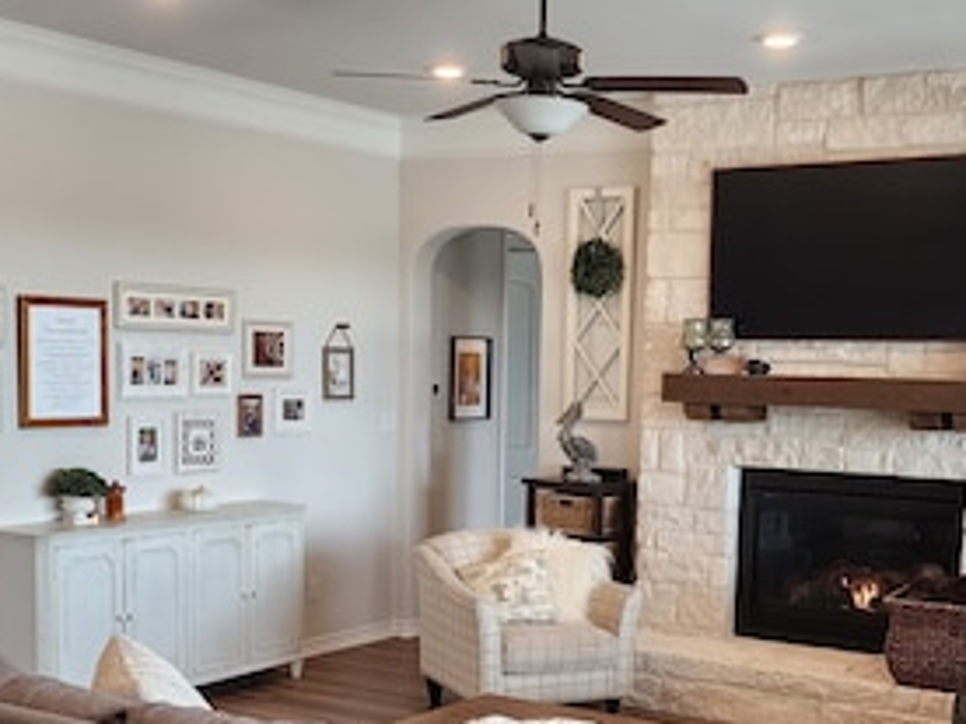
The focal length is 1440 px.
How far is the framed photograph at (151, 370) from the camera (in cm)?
664.8
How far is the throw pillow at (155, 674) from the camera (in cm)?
345.1
